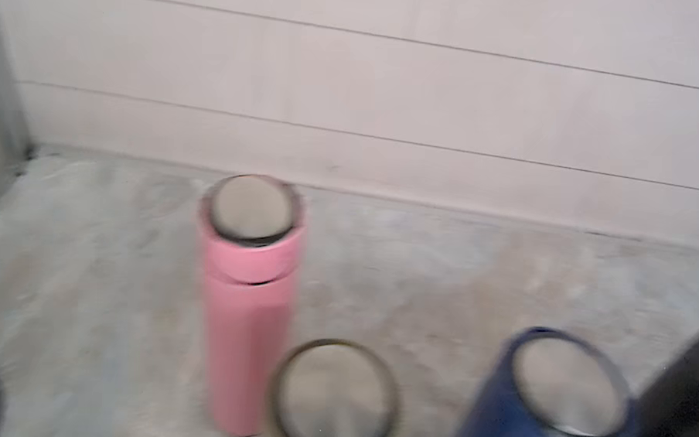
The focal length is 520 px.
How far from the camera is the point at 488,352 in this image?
21.07 inches

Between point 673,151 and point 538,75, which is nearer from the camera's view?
point 538,75

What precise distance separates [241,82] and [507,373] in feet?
1.433

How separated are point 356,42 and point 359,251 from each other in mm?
218

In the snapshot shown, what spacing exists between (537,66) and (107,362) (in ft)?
1.668

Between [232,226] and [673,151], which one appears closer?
[232,226]

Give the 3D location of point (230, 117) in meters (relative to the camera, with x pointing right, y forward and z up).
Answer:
(-0.145, 0.614, 0.115)

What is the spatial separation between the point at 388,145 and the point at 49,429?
43.3cm

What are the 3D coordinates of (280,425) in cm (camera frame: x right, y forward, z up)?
(-3.2, 23.9, -8.6)

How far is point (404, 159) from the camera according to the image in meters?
0.648

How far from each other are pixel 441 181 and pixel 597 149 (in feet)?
0.613

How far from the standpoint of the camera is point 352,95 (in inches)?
23.38

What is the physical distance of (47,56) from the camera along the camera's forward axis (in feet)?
1.856

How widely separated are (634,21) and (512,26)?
121 mm

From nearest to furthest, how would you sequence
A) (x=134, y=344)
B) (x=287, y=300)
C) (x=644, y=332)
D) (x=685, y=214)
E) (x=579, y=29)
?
(x=287, y=300), (x=134, y=344), (x=579, y=29), (x=644, y=332), (x=685, y=214)

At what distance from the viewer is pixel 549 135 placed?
0.620 metres

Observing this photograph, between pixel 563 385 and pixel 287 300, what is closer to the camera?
pixel 563 385

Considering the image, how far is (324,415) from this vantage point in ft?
0.792

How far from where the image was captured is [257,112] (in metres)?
0.610

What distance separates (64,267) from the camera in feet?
1.693

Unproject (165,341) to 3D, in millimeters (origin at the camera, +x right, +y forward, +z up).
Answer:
(-171, 483, -105)

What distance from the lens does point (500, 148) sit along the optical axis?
24.92 inches

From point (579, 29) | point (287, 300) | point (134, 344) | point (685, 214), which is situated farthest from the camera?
point (685, 214)
